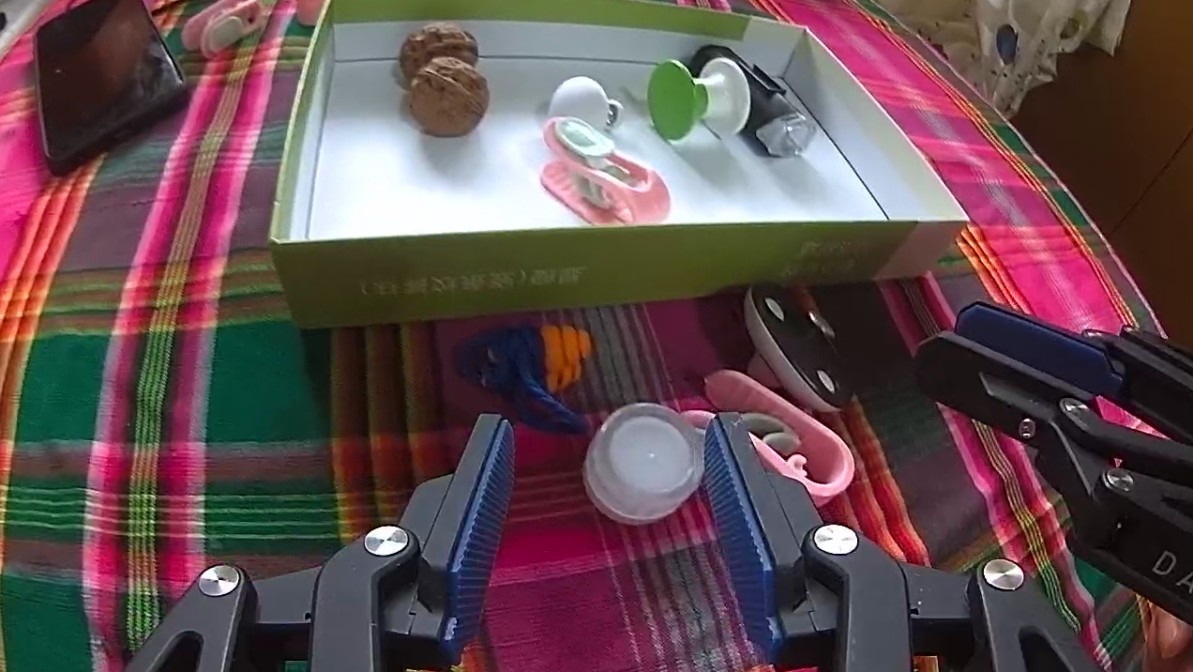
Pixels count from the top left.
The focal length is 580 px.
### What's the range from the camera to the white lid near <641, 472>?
Approximately 5.1 in

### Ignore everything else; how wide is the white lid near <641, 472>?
Approximately 1.0 in

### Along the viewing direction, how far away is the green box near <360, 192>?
Approximately 7.2 in

